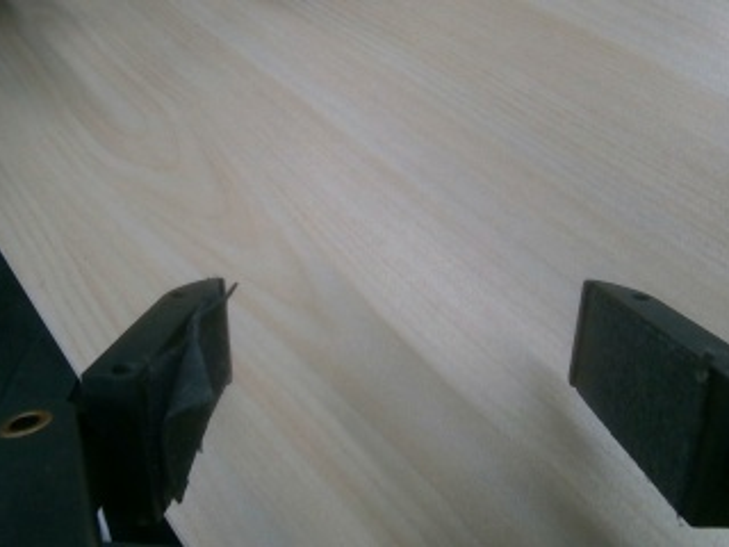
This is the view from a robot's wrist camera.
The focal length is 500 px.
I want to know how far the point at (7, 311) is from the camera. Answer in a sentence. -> It's roughly 10.7 inches from the lens.
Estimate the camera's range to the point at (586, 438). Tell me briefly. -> Roughly 4.5 inches from the viewpoint.
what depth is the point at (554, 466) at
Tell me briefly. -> Approximately 4.4 inches.
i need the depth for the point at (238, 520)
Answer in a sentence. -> Its depth is about 4.7 inches.
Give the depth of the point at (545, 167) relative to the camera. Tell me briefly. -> Around 5.7 inches.
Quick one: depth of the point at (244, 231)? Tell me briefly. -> Roughly 6.0 inches from the viewpoint.
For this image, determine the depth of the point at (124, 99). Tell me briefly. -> Close to 7.3 inches.
